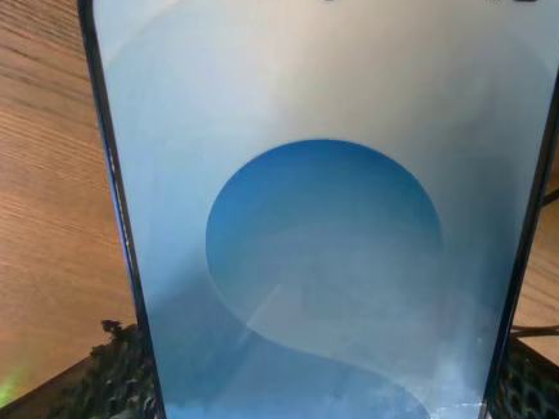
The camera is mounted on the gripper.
1. The surface at (230, 127): more than 3 cm from the lens or not?
[A] Yes
[B] No
A
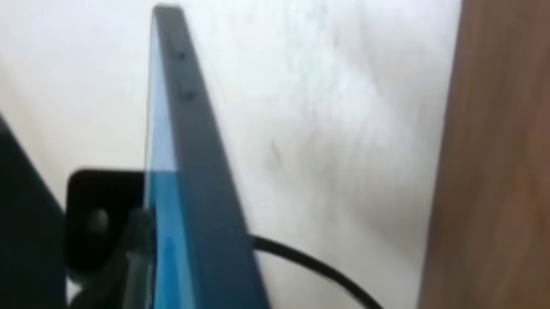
2. The surface at (120, 212): more than 30 cm from the lens or not?
[A] Yes
[B] No
B
